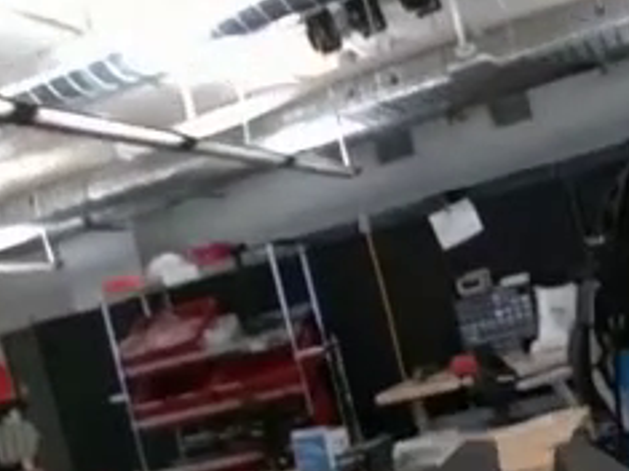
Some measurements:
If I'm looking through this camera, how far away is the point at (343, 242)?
Around 4.71 m

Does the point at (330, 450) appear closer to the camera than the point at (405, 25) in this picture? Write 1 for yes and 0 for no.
1

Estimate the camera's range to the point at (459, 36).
Around 4.48 m

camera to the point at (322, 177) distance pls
Around 4.76 m

